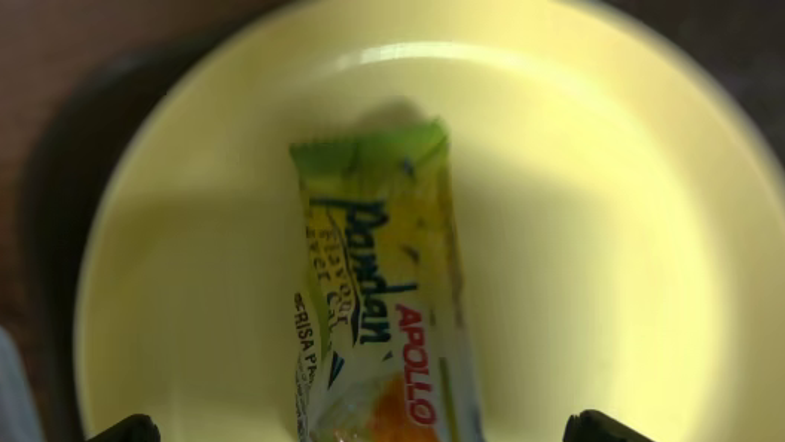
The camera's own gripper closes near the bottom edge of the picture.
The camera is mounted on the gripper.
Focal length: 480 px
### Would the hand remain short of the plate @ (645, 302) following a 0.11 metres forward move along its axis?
No.

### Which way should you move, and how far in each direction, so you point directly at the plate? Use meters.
Slide 0.080 metres to the right and 0.005 metres up.

